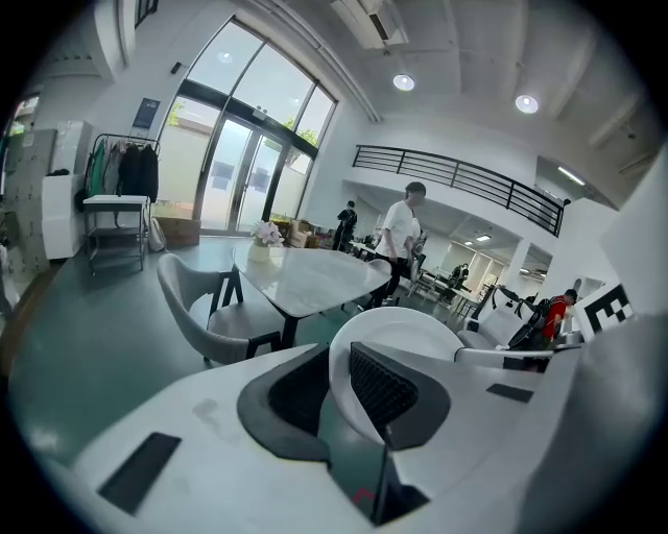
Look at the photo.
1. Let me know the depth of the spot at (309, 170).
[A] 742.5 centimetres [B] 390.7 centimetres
B
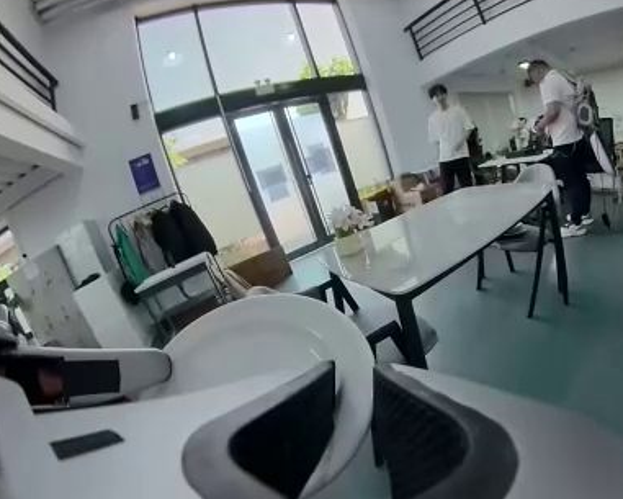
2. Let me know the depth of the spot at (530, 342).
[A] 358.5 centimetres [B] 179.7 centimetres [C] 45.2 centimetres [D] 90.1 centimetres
D
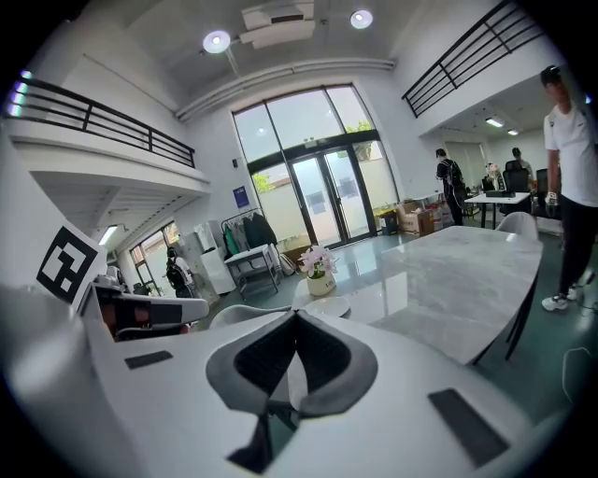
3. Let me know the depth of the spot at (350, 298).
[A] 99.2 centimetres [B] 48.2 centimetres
B
